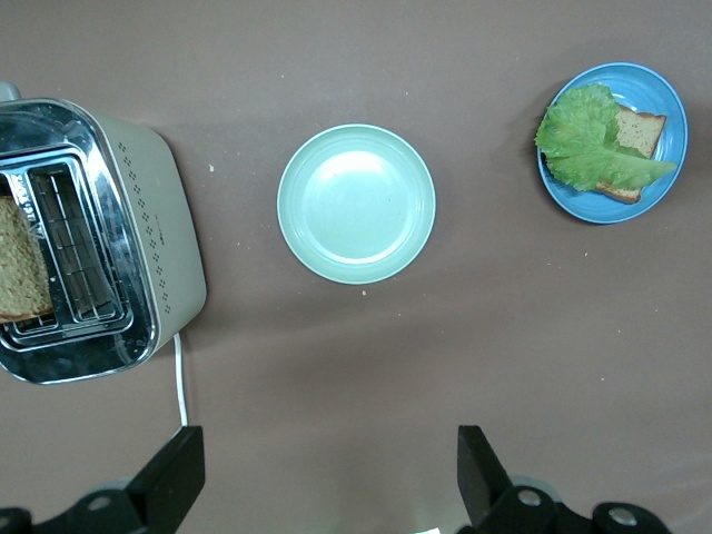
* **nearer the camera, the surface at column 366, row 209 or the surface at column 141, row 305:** surface at column 141, row 305
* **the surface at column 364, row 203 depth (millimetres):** 561
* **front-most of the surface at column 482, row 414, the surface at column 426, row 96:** surface at column 426, row 96
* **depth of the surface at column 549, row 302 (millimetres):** 607
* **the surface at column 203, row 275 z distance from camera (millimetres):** 553
